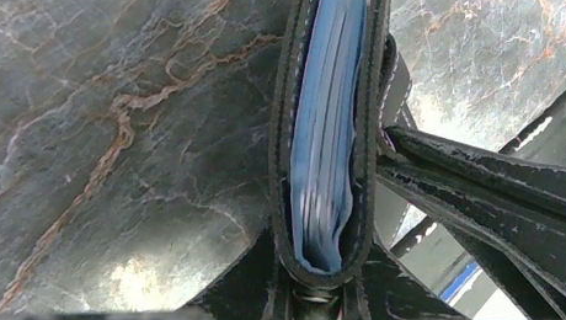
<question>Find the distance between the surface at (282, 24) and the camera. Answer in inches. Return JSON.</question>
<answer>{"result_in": 5.2}</answer>
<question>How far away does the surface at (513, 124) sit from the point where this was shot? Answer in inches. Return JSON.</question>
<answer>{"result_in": 10.7}</answer>
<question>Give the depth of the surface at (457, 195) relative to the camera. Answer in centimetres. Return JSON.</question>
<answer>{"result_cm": 12.5}</answer>
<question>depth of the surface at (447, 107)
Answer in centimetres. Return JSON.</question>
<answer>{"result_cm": 21.1}</answer>
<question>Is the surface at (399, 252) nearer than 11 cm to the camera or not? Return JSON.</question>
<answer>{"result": false}</answer>
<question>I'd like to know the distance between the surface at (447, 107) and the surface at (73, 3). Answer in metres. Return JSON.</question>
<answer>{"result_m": 0.154}</answer>
